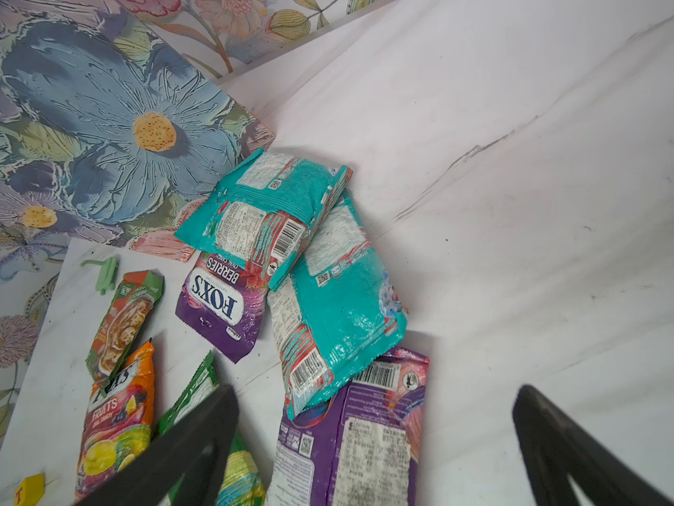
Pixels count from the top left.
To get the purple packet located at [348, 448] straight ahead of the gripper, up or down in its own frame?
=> For pointing at the purple packet located at [348, 448], the required vertical shift in gripper coordinates is down.
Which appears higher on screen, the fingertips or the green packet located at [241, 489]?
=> The fingertips are higher in the camera image.
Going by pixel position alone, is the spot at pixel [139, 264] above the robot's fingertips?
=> Yes.
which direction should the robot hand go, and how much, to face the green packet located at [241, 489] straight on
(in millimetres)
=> 109 millimetres to the left and 196 millimetres down in the gripper frame.
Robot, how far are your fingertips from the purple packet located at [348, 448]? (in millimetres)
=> Something like 133 millimetres.
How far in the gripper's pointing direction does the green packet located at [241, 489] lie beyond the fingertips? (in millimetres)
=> About 64 millimetres, forward only.
